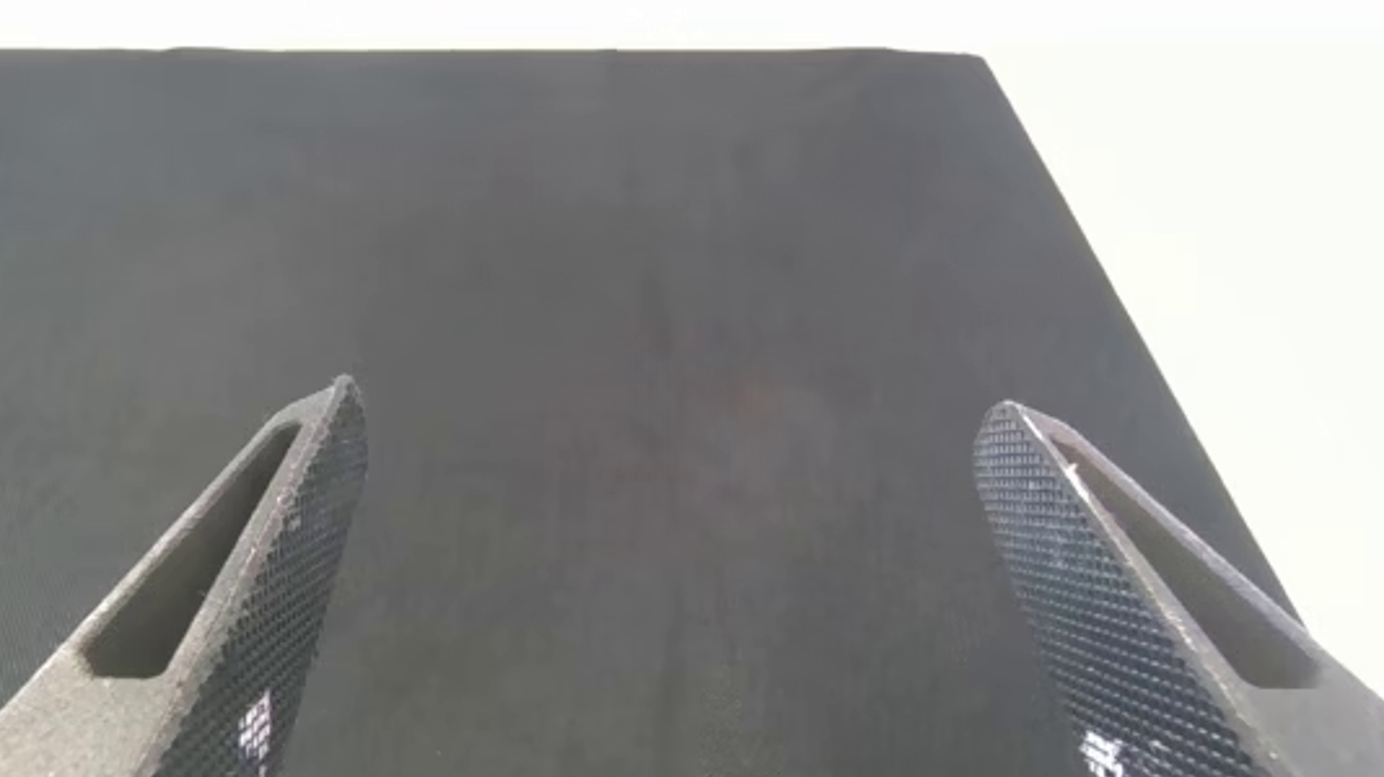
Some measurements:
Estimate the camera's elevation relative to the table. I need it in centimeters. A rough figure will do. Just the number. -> 29
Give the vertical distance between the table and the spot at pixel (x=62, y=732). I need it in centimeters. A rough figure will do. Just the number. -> 21
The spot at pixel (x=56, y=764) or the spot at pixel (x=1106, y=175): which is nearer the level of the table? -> spot at pixel (x=1106, y=175)
